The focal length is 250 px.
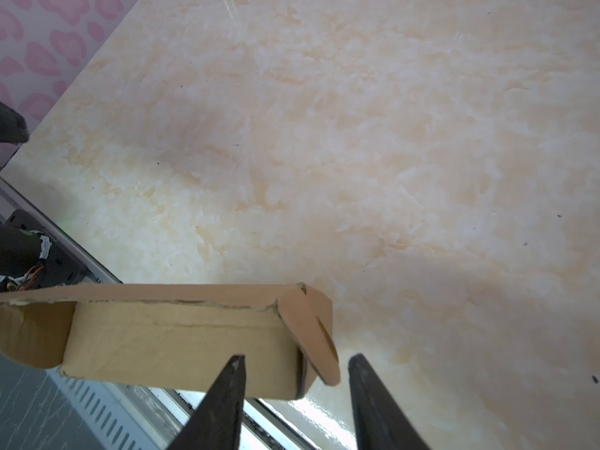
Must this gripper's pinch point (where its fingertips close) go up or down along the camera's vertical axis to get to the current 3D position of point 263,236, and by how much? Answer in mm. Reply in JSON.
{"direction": "up", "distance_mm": 37}

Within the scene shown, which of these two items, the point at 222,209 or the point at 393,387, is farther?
the point at 222,209

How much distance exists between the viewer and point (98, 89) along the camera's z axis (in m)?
0.478

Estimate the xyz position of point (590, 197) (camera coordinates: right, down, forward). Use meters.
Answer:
(0.288, -0.025, 0.257)

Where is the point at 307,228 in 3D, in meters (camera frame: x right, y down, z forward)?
(0.008, 0.005, 0.306)

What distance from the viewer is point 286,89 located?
379 mm

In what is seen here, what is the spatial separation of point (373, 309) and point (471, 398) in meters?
0.105

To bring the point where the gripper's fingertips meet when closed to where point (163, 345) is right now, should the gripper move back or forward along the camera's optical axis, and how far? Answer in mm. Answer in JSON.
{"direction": "forward", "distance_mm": 46}

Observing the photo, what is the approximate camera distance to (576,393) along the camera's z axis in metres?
0.215

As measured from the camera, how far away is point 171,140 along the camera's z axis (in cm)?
39.7

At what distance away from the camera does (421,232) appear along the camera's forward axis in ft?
0.915

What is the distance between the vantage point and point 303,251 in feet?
0.979

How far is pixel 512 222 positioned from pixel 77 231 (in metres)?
0.573

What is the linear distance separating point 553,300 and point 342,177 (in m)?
0.231

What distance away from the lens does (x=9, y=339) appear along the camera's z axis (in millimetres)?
126

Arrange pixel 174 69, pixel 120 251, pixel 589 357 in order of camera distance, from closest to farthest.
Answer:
pixel 589 357 → pixel 120 251 → pixel 174 69

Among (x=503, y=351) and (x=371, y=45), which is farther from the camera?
(x=371, y=45)

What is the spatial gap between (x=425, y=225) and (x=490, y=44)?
250 millimetres

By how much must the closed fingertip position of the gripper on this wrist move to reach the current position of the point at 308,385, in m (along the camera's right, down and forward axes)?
(0.006, 0.024, 0.031)

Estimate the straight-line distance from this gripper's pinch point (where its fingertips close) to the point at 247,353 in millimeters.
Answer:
46

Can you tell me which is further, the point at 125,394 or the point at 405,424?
the point at 125,394

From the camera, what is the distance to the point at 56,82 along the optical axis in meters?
0.549

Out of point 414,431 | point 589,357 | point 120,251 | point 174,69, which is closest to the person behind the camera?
point 414,431

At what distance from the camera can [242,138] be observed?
0.368 m

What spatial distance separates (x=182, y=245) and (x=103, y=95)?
1.174ft

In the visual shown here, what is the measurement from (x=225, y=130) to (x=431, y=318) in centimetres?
35.1

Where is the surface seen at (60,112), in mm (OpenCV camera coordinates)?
(-469, -204, 480)
